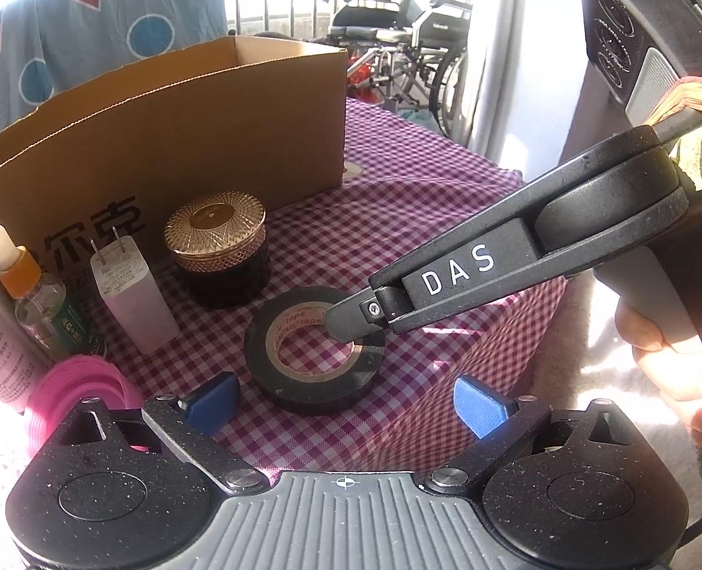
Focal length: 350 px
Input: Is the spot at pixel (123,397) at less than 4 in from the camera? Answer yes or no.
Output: no
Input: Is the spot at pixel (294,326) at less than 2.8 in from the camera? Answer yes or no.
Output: no
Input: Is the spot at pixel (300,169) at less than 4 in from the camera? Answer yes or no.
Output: no
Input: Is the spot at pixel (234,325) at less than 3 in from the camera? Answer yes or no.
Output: no
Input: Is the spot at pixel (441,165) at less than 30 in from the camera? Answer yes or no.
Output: yes
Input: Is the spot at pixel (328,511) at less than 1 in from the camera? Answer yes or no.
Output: no
